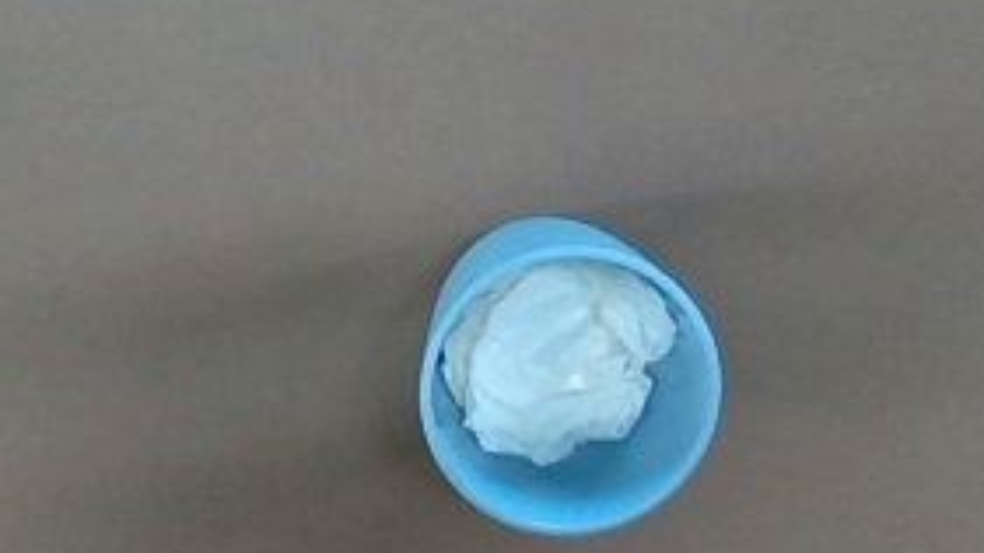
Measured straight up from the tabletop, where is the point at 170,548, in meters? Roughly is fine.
0.00 meters
